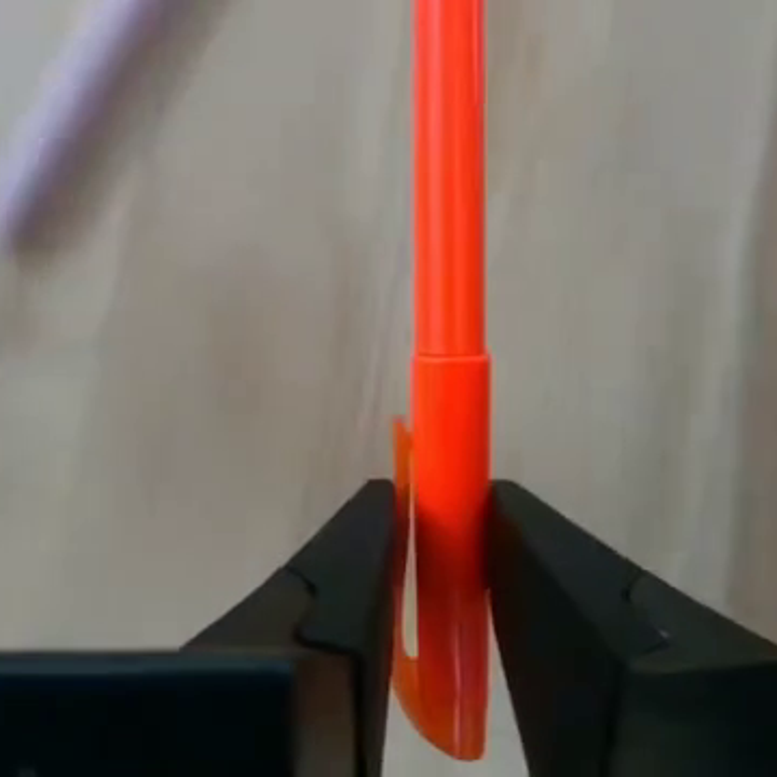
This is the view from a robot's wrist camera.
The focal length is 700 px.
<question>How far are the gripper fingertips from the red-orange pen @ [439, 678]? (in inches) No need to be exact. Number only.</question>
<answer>1</answer>
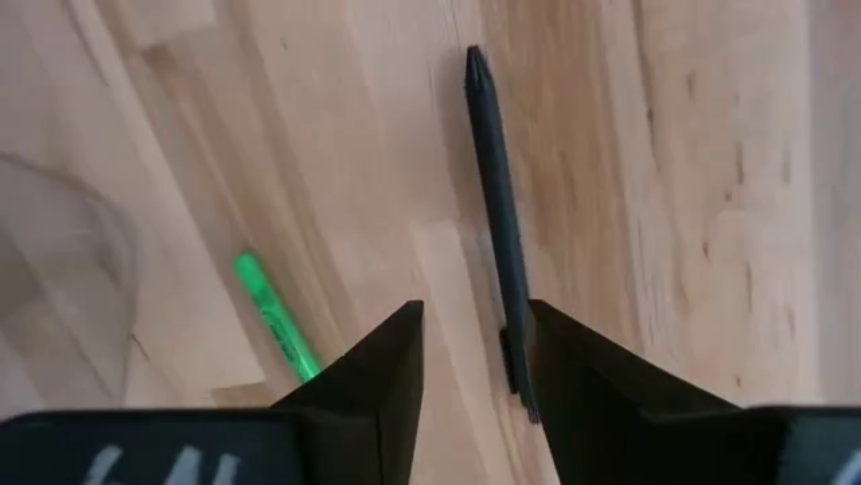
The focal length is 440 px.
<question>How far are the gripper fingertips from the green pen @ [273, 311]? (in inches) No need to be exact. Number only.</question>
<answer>4</answer>
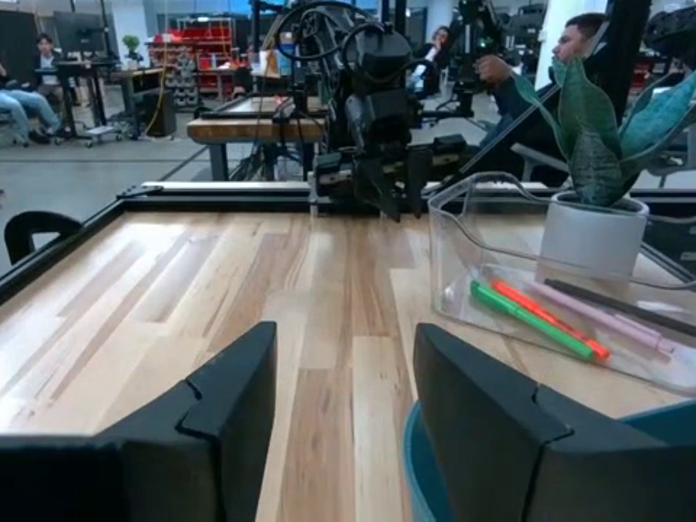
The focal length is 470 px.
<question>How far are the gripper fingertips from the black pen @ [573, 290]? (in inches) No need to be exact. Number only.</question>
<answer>17</answer>
